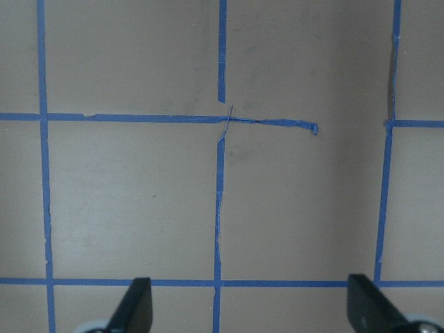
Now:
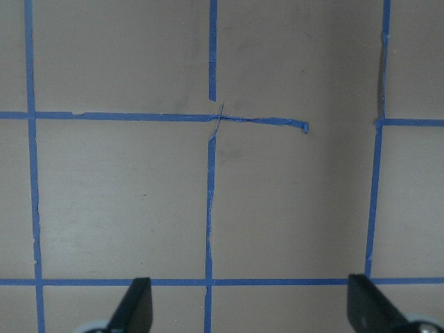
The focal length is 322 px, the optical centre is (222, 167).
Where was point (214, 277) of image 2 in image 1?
[222, 278]
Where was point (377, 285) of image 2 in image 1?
[385, 287]
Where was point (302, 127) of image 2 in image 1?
[312, 128]
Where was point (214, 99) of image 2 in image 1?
[223, 101]
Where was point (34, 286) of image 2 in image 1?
[45, 286]
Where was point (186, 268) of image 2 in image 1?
[195, 269]
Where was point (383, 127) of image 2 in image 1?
[394, 128]
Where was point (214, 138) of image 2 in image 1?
[223, 139]
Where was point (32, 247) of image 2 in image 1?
[44, 247]
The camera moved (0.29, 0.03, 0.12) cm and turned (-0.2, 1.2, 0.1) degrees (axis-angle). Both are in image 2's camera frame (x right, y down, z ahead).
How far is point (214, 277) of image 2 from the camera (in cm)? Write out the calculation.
Match in image 1: (222, 278)
Lens distortion: small
With the camera's turn undone = (222, 278) rotated by (0.2, -1.2, -0.1) degrees = (215, 277)
Parallax in x = 215 - 214 = 1 px, too small to triangulate
Estimated depth: about 46.8 cm
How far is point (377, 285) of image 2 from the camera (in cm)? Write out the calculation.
Match in image 1: (385, 287)
Lens distortion: small
With the camera's turn undone = (385, 287) rotated by (0.2, -1.2, -0.1) degrees = (377, 284)
Parallax in y = 284 - 285 = -1 px, too small to triangulate
Estimated depth: about 48.1 cm
